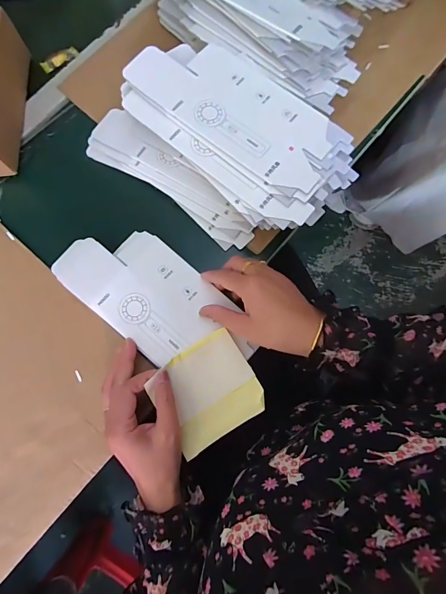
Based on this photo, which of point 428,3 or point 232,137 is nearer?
point 232,137

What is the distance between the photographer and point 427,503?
204mm

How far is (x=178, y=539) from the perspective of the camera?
350 mm

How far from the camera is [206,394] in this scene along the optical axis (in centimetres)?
39.0

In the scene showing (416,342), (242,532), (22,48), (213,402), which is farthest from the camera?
(22,48)

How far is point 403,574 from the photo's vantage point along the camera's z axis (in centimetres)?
18.5

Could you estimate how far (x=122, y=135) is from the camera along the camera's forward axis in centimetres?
48.4

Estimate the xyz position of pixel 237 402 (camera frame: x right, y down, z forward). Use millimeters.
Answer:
(17, 121, 386)

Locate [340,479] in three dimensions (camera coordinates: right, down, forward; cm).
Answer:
(9.0, 14.0, 25.7)

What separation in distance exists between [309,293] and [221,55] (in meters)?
0.421

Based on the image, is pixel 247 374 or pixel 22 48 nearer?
pixel 247 374

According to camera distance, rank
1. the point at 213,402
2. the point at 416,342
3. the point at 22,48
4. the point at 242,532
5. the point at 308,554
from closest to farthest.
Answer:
the point at 308,554, the point at 242,532, the point at 416,342, the point at 213,402, the point at 22,48

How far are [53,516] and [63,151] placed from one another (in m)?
0.489

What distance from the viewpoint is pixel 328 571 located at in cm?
20.2

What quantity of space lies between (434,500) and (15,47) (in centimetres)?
72.5

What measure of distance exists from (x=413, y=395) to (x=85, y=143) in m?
0.551

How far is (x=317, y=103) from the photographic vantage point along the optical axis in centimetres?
44.0

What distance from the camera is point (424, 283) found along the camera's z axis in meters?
1.208

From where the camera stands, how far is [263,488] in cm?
28.8

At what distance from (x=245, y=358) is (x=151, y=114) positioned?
328 mm

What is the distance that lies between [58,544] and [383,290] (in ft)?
4.503

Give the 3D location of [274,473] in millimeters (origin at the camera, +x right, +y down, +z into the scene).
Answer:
(46, 157, 297)
